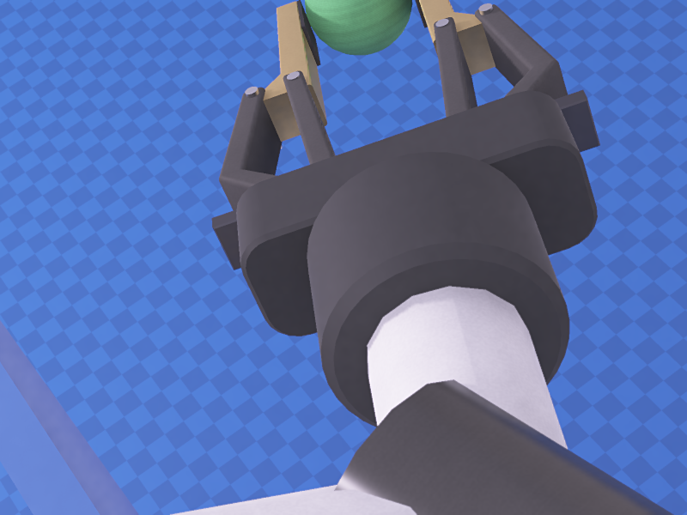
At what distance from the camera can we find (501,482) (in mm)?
299

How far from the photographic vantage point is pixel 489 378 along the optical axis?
0.34 meters

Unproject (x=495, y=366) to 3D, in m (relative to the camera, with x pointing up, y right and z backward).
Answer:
(-0.025, 0.035, -0.339)

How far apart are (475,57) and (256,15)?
5.197ft

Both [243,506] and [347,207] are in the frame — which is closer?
[243,506]

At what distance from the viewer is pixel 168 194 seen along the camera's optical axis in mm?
1883

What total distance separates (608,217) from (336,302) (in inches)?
55.26

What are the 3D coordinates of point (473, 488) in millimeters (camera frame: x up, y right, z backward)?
(-48, 27, -299)

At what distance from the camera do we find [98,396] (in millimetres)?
1725

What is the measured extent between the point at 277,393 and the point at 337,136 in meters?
0.38

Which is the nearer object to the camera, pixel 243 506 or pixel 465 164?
pixel 243 506

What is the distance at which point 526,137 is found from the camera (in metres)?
0.40

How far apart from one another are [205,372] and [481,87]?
52.0 cm

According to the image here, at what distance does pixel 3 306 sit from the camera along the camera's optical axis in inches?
72.02

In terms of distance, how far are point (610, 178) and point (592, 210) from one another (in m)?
1.38

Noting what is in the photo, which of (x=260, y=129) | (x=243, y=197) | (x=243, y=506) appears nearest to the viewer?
(x=243, y=506)

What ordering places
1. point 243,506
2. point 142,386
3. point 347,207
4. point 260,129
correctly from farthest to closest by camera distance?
1. point 142,386
2. point 260,129
3. point 347,207
4. point 243,506

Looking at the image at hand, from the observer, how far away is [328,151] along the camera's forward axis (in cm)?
44.5

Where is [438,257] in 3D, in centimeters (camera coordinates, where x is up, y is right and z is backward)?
(0.0, 2.3, -35.7)

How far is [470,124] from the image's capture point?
41.5 cm

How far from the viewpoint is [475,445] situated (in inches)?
12.08

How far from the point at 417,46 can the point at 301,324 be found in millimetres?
1555

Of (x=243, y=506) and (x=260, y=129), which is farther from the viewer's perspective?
(x=260, y=129)
